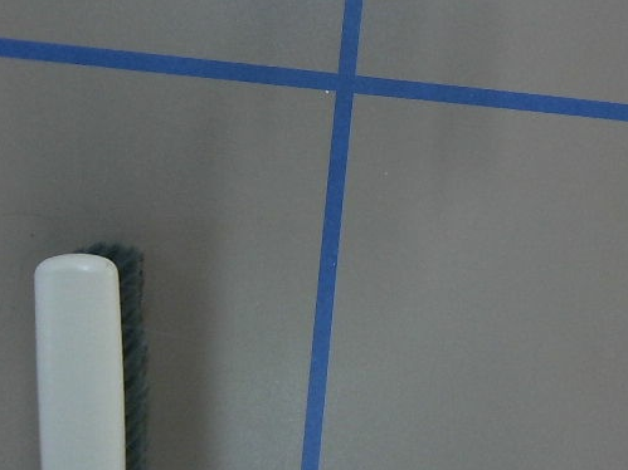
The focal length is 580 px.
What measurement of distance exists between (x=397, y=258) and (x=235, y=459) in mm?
146

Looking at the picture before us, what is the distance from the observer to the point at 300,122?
0.32 meters

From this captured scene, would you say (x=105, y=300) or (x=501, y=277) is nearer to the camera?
(x=105, y=300)

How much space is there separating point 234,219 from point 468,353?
0.508ft

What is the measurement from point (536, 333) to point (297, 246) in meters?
0.15

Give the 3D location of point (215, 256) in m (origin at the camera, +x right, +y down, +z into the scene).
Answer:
(-0.055, 0.012, 0.328)

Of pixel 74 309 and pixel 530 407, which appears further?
pixel 530 407

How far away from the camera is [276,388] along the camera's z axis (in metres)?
0.33

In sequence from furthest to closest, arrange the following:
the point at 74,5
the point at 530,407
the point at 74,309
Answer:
the point at 530,407, the point at 74,5, the point at 74,309

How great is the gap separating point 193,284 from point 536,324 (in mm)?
198

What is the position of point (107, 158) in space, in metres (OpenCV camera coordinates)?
(-0.113, -0.042, 0.323)

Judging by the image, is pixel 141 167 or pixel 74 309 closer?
pixel 74 309

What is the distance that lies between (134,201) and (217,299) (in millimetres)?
71

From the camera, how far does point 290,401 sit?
1.097ft

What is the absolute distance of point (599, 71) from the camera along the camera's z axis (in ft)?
1.07

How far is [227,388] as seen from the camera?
0.33 metres

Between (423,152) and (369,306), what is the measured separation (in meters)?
0.09

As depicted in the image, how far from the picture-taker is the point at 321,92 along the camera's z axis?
12.71 inches

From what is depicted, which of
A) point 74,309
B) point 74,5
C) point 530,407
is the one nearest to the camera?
point 74,309

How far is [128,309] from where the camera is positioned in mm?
328

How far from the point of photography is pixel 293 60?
321mm

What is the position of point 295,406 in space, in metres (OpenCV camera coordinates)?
(-0.011, 0.098, 0.335)

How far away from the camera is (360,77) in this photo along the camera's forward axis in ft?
1.06
